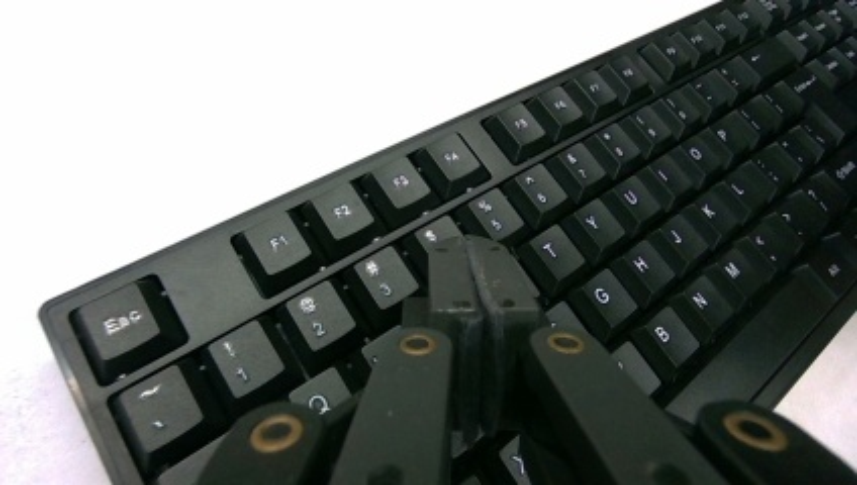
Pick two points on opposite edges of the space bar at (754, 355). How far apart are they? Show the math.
Actual size ≈ 1.5 cm
Edges: (736, 338), (773, 373)
Apparent size = √((773 - 736)² + (373 - 338)²) = 51 px
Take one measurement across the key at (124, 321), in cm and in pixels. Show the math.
Actual size ≈ 1.8 cm
Edges: (110, 294), (145, 362)
Apparent size = √((145 - 110)² + (362 - 294)²) = 76 px
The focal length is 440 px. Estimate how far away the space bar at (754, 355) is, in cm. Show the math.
Distance from the camera = focal length × actual size / apparent size = 440 × 1.5 / 51 = 12.9 cm
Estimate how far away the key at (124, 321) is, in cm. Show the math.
Distance from the camera = focal length × actual size / apparent size = 440 × 1.8 / 76 = 10.4 cm
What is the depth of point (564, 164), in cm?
14.1
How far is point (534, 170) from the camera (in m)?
0.138
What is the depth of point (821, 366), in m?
0.155
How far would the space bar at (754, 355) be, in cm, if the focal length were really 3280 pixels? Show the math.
Distance from the camera = focal length × actual size / apparent size = 3280 × 1.5 / 51 = 96.5 cm
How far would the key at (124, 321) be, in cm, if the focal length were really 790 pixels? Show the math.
Distance from the camera = focal length × actual size / apparent size = 790 × 1.8 / 76 = 18.7 cm
